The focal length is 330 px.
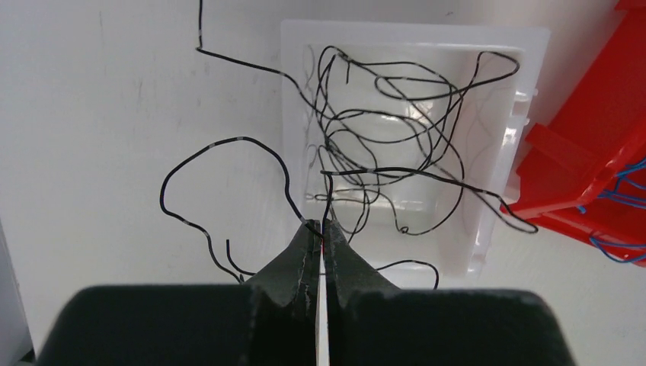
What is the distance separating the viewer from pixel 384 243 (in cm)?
28.5

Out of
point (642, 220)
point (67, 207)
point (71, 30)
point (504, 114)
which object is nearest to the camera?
point (504, 114)

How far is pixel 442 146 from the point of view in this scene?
9.55 inches

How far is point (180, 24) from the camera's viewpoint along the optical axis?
0.23 metres

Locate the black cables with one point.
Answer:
[381,144]

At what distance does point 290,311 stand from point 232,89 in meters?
0.23

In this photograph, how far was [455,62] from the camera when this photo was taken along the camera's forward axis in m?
0.22

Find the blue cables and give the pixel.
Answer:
(631,199)

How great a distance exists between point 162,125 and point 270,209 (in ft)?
0.37

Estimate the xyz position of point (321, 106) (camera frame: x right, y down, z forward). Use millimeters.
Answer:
(-3, -59, 240)

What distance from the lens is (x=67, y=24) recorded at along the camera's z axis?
0.25 meters

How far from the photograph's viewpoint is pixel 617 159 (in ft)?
0.52

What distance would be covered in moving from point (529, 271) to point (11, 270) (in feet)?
1.77

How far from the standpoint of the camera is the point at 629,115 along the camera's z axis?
0.16 m

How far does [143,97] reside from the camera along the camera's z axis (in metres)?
0.26

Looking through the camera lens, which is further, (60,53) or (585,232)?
(60,53)

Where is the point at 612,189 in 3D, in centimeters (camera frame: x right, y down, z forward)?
(20.9, 0.2, 23.3)

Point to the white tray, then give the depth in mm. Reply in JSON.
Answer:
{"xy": [532, 45], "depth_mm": 139}

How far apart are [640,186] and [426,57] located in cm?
17.8

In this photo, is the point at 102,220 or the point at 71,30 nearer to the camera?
the point at 71,30
